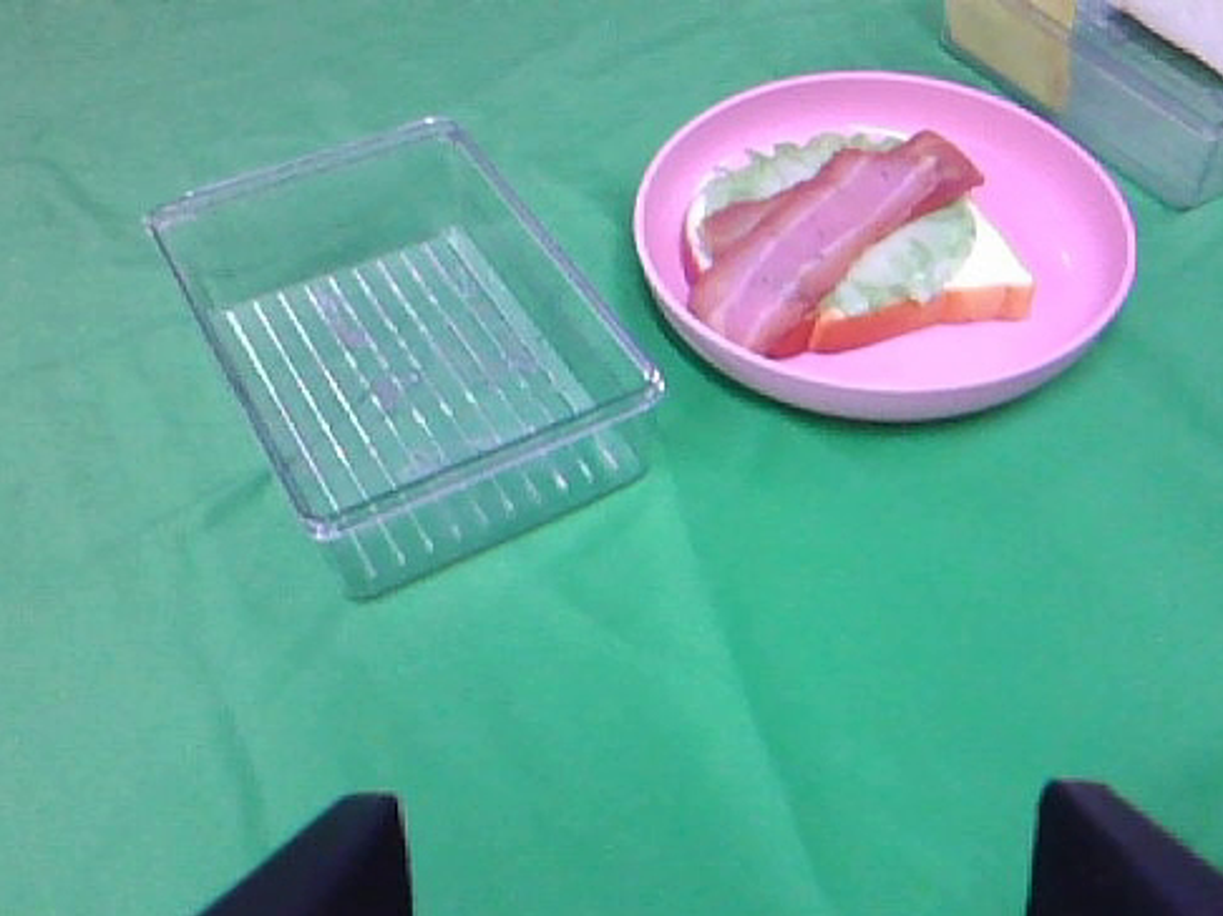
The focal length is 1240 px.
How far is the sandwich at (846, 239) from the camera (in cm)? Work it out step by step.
Physical size ≈ 13.0 cm
Opposite edges: (687, 269), (984, 214)
Size in pixels = sqrt((984 - 687)^2 + (269 - 214)^2) = 302 px
Depth = focal length * physical size / size in pixels = 1240 * 13.0 / 302 = 53.4 cm
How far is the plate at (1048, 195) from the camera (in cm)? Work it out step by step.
Physical size ≈ 20.6 cm
Opposite edges: (637, 246), (1133, 246)
Size in pixels = 1133 - 637 = 496 px
Depth = focal length * physical size / size in pixels = 1240 * 20.6 / 496 = 51.5 cm
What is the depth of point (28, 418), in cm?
49.0
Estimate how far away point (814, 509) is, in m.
0.47
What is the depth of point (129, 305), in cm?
53.1
